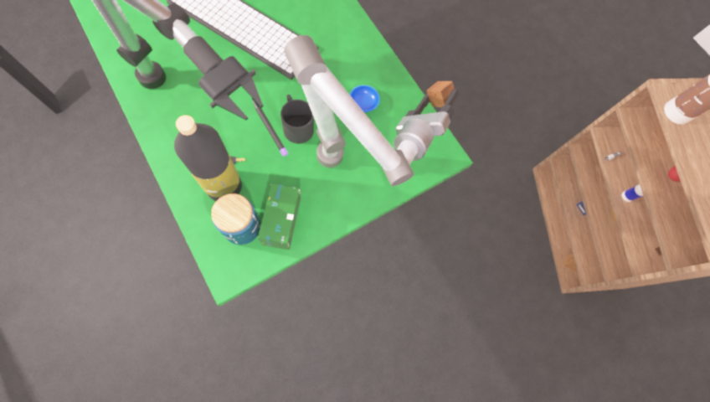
Tell me which of the jar at (236, 219) and the mug at (297, 118) sits nearer to the lens.
=> jar
What's the z-distance of the bowl at (365, 97) from the camera (centimetres)? Just the number.
=> 110.4
The surface at (76, 126) is further than the surface at (364, 101) by how much (centimetres)? Just the number.
=> 81.6
between the keyboard at (244, 29) and the surface at (511, 159) which is further from camera
=> surface at (511, 159)
Any idea how far the keyboard at (244, 29) is from the bowl at (365, 97) (centimetres)? Just the number.
=> 39.5
how far away is the jar at (236, 219) from the mug at (297, 118)
Report lengths in centimetres. Just the number.
=> 35.5
distance the surface at (364, 101) and the surface at (246, 40)
Report lengths in centimetres. Just the number.
=> 37.1
